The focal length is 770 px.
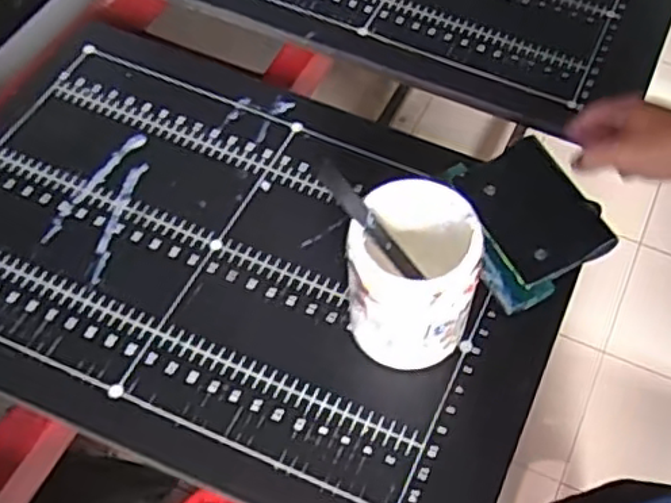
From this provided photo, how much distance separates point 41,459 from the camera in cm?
69.3

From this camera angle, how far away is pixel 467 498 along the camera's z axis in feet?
1.965

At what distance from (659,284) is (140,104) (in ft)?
4.433

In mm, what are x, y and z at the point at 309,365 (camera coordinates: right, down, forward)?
(-22, 99, 665)

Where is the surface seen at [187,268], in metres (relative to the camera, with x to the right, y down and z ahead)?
(-0.134, 0.016, 0.726)

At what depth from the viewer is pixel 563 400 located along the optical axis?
157.3 centimetres

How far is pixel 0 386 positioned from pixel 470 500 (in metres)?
0.397

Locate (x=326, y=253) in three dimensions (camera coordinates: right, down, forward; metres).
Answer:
(-0.007, 0.002, 0.723)

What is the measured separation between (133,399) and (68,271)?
148 mm

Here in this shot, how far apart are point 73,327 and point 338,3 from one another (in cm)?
49.0

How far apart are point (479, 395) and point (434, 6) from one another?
49.3 cm

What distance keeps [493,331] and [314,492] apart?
21.1 cm

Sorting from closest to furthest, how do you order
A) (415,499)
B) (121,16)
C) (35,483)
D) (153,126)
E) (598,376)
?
(415,499) → (35,483) → (153,126) → (121,16) → (598,376)

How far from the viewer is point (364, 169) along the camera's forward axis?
0.797 meters

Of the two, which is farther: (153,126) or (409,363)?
(153,126)

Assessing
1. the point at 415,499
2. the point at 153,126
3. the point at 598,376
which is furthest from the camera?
the point at 598,376

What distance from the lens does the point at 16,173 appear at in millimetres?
797

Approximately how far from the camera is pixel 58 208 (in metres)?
0.770

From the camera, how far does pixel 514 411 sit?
2.086 ft

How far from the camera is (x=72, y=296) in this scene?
717 millimetres

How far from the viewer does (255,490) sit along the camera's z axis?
60.9cm

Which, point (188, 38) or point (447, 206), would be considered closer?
point (447, 206)

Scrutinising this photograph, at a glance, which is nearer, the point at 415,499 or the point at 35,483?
the point at 415,499
